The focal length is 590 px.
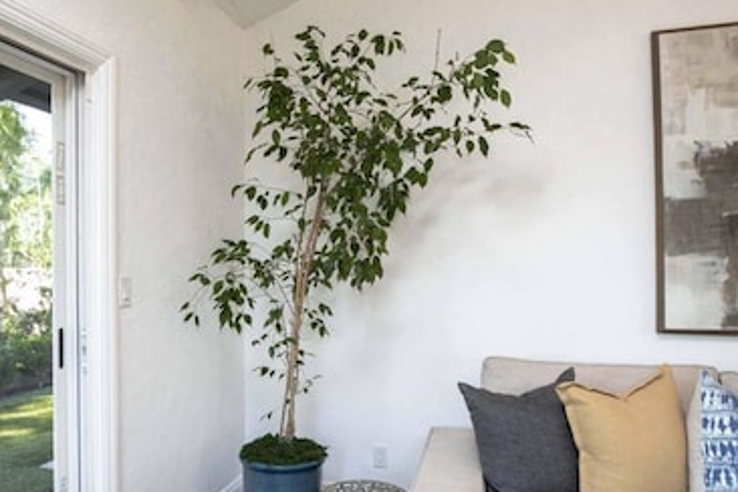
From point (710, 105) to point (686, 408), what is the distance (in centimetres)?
124

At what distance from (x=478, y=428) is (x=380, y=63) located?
1814 mm

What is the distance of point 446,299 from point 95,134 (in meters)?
1.74

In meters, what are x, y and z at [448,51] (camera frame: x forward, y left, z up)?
(2.98, -0.36, 0.93)

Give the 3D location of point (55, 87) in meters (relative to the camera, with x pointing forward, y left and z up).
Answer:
(1.96, 1.09, 0.55)

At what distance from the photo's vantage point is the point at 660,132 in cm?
273

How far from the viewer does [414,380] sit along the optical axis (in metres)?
2.94

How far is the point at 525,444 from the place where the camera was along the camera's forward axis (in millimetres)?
2192

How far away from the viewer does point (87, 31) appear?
6.30 feet

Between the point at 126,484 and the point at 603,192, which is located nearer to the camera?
the point at 126,484

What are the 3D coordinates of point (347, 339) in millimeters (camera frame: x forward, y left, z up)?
(3013, 122, -478)

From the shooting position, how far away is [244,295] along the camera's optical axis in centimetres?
250

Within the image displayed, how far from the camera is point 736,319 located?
2.65 metres

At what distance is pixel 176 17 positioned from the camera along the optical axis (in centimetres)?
250

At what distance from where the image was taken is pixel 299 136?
2.85 m

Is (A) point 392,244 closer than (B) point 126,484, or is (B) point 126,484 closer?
(B) point 126,484

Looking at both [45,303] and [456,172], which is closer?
[45,303]

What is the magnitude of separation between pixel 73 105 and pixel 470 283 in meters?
1.88

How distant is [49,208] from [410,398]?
187 cm

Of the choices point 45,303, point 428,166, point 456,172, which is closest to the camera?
point 45,303

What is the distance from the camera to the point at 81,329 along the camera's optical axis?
1.96 m

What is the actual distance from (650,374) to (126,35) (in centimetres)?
241

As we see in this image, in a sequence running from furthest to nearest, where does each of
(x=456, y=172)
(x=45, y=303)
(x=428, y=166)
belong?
(x=456, y=172) > (x=428, y=166) > (x=45, y=303)
